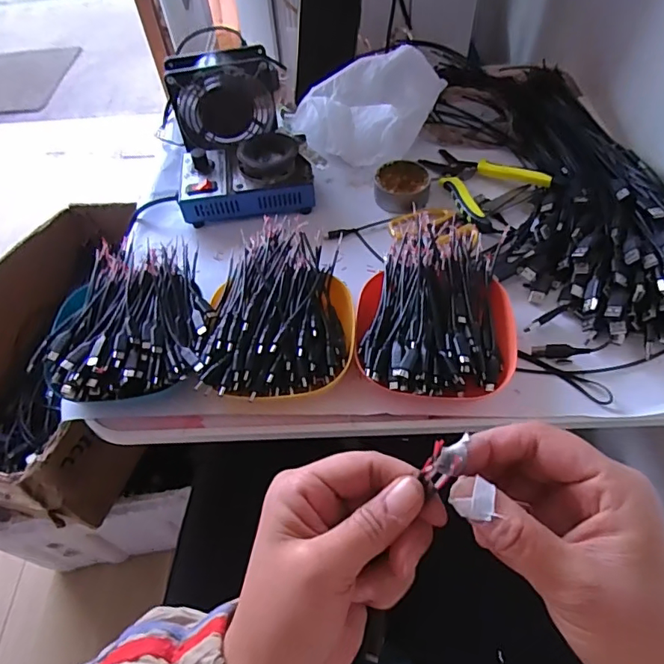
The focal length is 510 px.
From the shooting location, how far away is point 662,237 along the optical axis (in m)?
0.479

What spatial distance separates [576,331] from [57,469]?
21.58 inches

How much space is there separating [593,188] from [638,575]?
448 millimetres

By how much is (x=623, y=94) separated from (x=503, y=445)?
2.004ft

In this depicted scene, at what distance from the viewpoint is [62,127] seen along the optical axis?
167.6cm

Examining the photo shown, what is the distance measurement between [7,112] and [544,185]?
1992mm

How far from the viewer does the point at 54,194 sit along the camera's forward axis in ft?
4.713

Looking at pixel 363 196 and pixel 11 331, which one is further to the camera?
pixel 11 331

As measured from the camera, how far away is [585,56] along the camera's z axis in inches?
28.36

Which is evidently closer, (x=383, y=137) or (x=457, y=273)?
(x=457, y=273)

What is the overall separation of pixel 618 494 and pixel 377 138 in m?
0.489

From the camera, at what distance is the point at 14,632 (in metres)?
0.817

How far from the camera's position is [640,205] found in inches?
20.22

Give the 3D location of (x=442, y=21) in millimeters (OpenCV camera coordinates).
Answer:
(161, -455, 750)

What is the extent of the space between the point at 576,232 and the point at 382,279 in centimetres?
20.5

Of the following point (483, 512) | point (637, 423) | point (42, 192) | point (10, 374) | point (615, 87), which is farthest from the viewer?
point (42, 192)

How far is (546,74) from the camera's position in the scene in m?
0.701

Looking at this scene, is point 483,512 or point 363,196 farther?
point 363,196

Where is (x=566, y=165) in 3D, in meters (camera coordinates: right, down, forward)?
(0.266, -0.189, 0.582)

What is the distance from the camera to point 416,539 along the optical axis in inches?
9.19

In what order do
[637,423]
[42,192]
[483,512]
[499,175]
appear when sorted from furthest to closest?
[42,192] > [499,175] > [637,423] > [483,512]

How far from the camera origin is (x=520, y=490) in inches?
10.05

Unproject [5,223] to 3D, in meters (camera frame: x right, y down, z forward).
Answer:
(-0.882, -0.294, 1.386)
